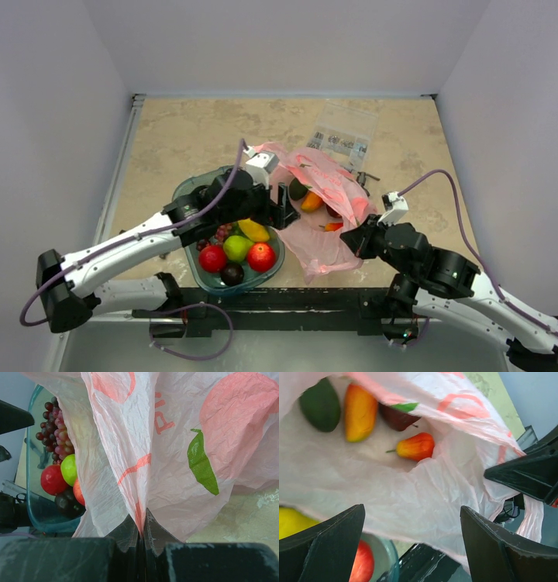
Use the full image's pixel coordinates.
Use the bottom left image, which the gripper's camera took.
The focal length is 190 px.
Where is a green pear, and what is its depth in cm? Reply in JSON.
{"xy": [69, 468], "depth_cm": 38.7}
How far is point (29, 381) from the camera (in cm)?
70.7
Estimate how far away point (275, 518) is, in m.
0.24
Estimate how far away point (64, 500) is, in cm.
39.8
